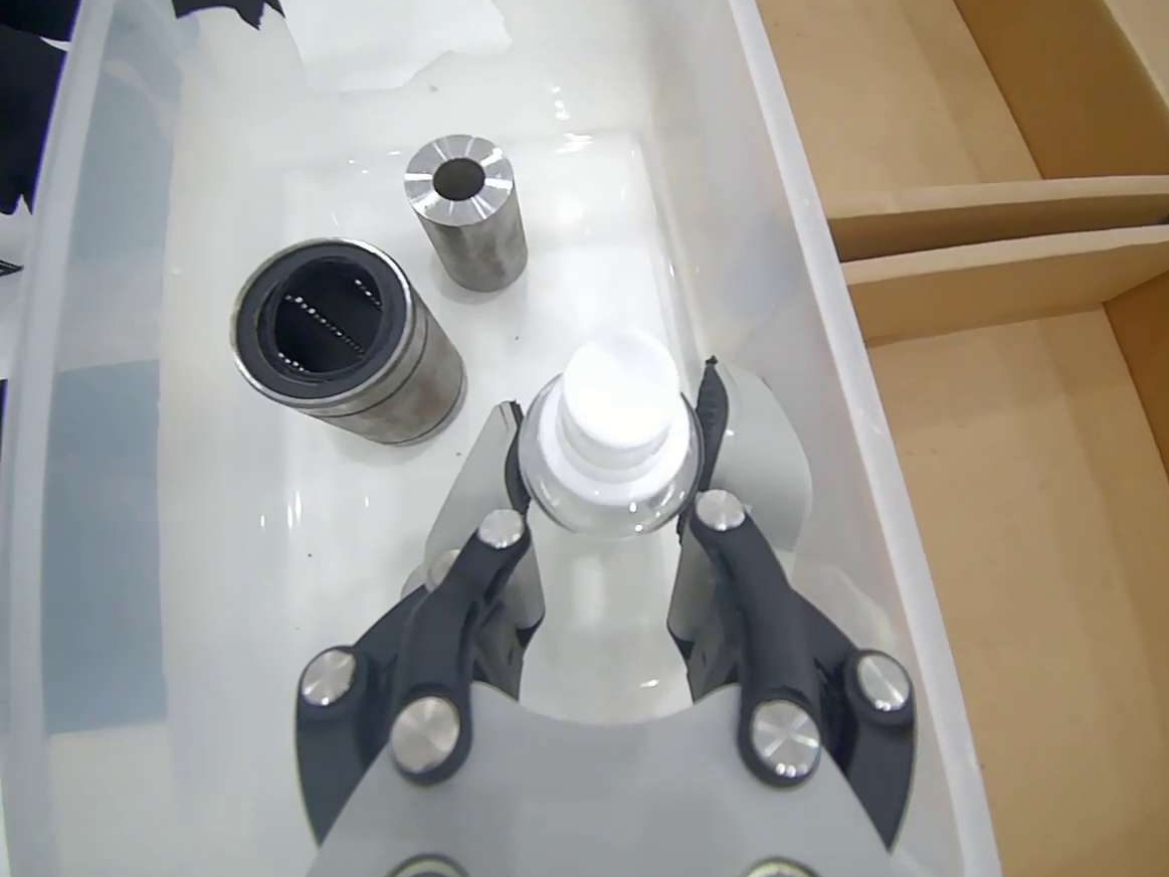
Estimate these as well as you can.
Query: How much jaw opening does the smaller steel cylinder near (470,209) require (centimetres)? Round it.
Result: 4 centimetres.
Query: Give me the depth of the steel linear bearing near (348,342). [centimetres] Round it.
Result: 18 centimetres.
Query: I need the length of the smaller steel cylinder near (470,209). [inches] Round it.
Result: 2 inches.
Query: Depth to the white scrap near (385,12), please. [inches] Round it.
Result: 6 inches.
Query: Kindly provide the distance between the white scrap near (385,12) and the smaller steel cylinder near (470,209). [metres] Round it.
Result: 0.08 metres.
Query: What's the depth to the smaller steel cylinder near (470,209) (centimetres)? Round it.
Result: 16 centimetres.
